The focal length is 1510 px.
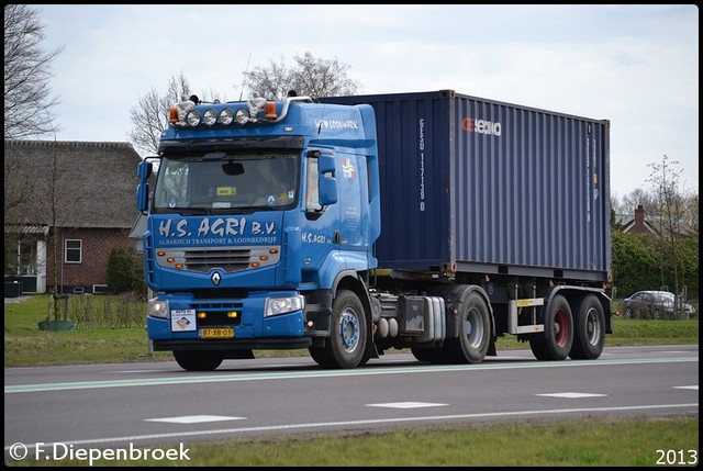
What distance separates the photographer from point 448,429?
12.5 m

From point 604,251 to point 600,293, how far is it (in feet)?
2.93

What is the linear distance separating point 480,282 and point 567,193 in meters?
3.14

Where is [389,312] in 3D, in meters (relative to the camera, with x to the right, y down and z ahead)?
(0.59, 1.19, 23.25)

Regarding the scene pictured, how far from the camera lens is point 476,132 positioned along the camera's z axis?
24.7m

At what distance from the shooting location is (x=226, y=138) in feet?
69.6

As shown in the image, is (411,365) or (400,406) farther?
(411,365)

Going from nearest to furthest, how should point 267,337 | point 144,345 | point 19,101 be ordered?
point 267,337
point 144,345
point 19,101

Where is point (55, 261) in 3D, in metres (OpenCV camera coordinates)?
(-8.44, 0.75, 42.91)

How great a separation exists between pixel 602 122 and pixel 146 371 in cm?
1148

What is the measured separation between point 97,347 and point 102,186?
44.6 m

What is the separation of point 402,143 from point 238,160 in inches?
150

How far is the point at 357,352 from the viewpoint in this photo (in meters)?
21.9

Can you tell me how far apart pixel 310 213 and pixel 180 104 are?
258 centimetres

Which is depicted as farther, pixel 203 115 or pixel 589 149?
pixel 589 149

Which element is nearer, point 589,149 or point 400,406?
point 400,406

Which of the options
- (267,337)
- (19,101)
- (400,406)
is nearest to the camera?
(400,406)

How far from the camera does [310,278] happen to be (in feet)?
69.8

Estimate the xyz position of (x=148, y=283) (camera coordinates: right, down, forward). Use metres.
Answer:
(-2.90, 0.69, 21.53)

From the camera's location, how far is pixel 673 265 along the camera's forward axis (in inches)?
2415

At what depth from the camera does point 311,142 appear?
69.8 ft

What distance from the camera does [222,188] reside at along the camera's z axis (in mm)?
20984

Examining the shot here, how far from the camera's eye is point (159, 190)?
21422 mm
